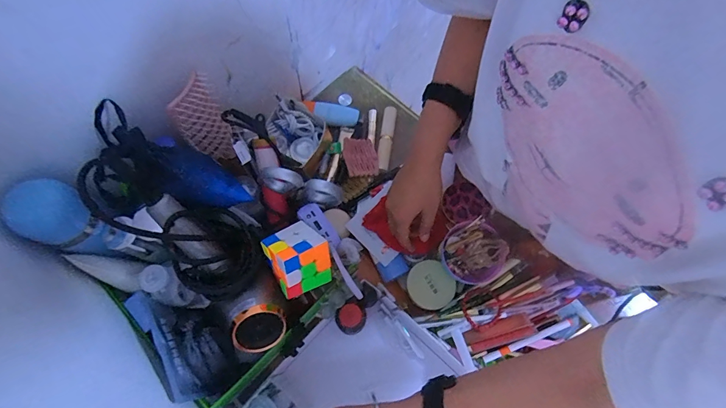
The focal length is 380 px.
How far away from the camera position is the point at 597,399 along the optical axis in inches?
11.31

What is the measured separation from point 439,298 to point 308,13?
1.503 ft

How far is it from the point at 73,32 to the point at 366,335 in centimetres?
48.4

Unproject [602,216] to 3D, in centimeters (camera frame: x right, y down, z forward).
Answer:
(16.4, 0.9, 25.8)

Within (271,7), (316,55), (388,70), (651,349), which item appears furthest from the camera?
(388,70)

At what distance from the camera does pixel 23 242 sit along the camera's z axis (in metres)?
0.381

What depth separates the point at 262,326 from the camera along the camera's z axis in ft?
1.432

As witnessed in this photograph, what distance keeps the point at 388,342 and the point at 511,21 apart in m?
0.442

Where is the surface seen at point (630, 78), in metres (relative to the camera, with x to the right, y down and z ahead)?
(0.149, -0.070, 0.211)

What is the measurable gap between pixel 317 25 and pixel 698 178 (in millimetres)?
529

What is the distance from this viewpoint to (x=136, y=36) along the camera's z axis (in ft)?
1.233

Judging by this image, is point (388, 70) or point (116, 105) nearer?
point (116, 105)

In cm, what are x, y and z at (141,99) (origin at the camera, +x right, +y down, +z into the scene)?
(-25.0, -11.8, 42.7)

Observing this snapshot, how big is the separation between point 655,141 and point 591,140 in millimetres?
40

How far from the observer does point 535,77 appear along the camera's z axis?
25.7 centimetres

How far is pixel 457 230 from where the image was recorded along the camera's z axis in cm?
54.2

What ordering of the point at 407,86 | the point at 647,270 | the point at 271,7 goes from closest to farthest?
the point at 647,270 → the point at 271,7 → the point at 407,86

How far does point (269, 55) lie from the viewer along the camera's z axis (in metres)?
0.547

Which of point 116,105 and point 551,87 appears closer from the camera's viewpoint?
point 551,87

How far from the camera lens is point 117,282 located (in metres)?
0.446

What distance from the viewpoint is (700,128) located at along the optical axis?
0.185 metres

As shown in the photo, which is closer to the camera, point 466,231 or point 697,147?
point 697,147

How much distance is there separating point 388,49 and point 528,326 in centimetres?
61.2
